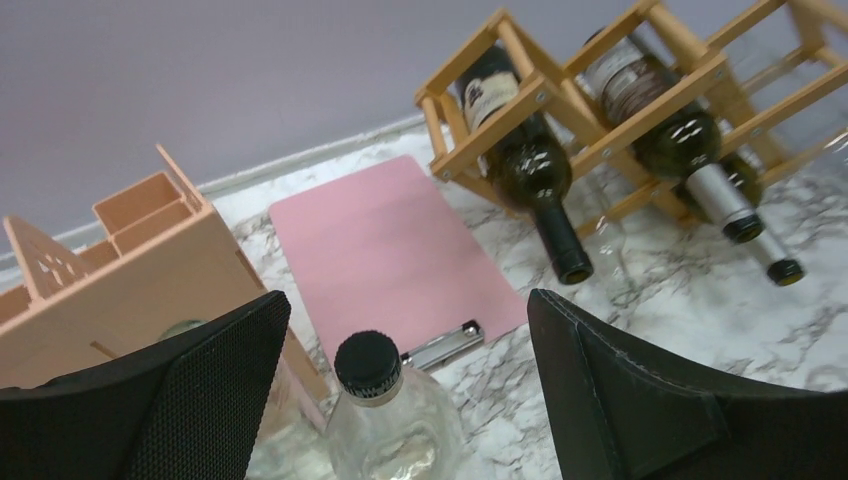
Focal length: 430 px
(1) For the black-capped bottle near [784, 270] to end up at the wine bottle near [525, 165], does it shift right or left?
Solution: Left.
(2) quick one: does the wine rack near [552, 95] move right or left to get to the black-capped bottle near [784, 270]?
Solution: Right.
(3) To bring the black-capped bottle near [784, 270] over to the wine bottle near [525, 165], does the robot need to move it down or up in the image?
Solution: Up.
